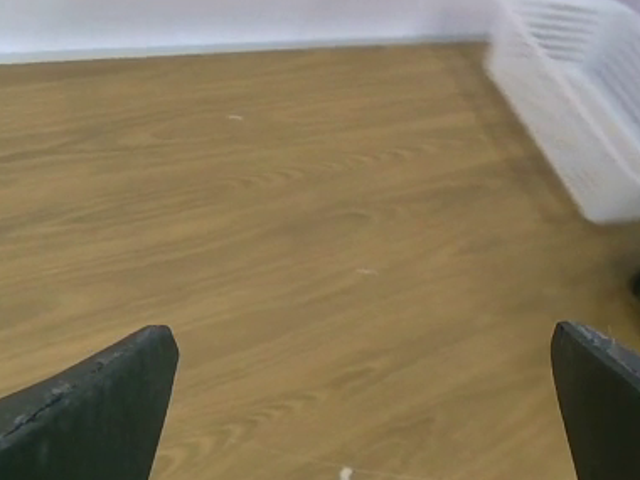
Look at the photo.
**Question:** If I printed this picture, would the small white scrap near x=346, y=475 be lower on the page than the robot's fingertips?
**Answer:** Yes.

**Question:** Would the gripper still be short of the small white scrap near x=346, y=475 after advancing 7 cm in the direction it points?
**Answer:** Yes

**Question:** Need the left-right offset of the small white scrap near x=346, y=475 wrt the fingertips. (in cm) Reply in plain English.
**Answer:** Around 1.3 cm left.

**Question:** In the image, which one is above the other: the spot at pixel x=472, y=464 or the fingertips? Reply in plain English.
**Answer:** The fingertips appear above the spot at pixel x=472, y=464 in the image.

